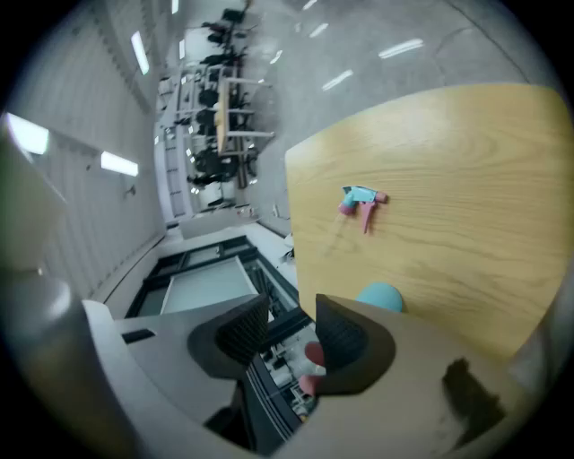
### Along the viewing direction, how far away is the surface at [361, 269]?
258 mm

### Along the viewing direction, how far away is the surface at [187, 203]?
4343 mm

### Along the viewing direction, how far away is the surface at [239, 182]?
3339 mm

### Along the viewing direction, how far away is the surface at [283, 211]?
2047 mm

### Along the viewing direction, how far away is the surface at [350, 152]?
225 mm

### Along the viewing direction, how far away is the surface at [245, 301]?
88 mm

